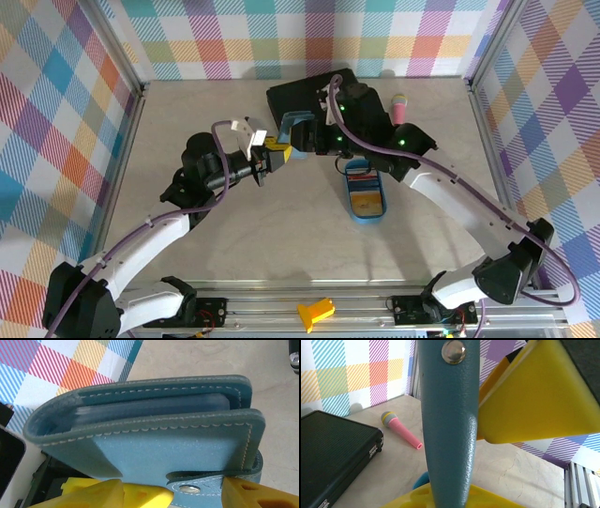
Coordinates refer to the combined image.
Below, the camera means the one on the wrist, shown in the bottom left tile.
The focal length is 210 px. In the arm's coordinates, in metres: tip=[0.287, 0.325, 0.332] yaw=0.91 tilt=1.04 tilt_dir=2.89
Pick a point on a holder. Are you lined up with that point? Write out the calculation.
Holder: at (160, 436)
Where the gripper would land if it went straight down: (195, 492)
Offset right in the picture ≈ 0.019 m, after correcting for the viewing angle (in raw pixels, the point is left of the landing spot)
Offset up in the picture ≈ 0.012 m
Picture right, in the arm's axes = (cos(yaw), sin(yaw)) = (cos(0.91), sin(0.91)) = (0.614, 0.790)
Picture up, in the arm's axes = (-sin(yaw), cos(yaw)) = (-0.790, 0.614)
Move = offset right × picture right + offset up × picture up = 0.019 × (0.614, 0.790) + 0.012 × (-0.790, 0.614) = (0.002, 0.022) m
Goal = tip + move = (0.287, 0.325) + (0.002, 0.022) = (0.289, 0.347) m
Length of the move = √(0.002² + 0.022²) = 0.022 m
Lined up (within 0.02 m)? 0.022 ≥ 0.02, so no
